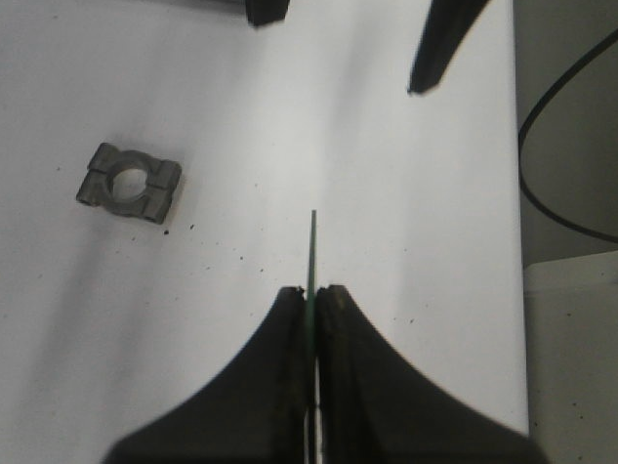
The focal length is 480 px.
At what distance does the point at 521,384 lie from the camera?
263mm

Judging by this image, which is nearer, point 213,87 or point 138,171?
point 138,171

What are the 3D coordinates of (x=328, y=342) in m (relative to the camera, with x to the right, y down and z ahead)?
(0.004, 0.022, 0.099)

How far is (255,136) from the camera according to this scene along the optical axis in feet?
1.031

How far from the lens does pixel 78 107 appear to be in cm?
31.8

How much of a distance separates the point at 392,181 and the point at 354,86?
0.253 feet

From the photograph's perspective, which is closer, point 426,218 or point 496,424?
point 496,424

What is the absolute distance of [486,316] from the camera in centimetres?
27.6

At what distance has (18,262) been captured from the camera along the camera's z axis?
0.279 metres

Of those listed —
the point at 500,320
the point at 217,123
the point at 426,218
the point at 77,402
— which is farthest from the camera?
the point at 217,123

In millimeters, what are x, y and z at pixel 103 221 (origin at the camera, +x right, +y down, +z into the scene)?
(-123, -7, 289)

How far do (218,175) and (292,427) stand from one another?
0.248m

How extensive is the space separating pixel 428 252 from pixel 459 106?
11.0 cm

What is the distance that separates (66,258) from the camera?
28.1 cm

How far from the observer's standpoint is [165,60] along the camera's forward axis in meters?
0.335

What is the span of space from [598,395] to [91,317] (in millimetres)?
538

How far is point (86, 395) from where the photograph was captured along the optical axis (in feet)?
0.838

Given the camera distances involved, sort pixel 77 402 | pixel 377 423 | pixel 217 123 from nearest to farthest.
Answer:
pixel 377 423 < pixel 77 402 < pixel 217 123

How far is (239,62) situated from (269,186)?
101 millimetres

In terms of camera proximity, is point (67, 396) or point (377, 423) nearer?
point (377, 423)

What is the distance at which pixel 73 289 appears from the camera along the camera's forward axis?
0.274m

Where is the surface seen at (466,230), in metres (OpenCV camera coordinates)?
(0.096, -0.001, 0.294)

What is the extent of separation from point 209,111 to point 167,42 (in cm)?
6.8
